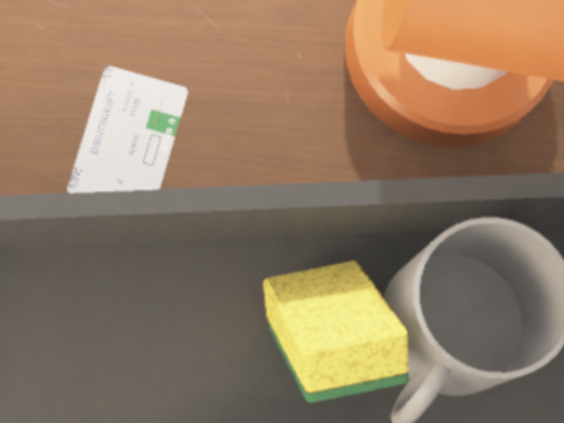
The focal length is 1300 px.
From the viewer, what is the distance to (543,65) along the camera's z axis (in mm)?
724

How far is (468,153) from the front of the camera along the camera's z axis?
0.831 meters

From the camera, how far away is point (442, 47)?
71.8 centimetres

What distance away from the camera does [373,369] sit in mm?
707

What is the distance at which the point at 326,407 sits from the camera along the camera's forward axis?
776mm

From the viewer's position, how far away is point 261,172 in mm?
809

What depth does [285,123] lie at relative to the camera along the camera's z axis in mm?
819
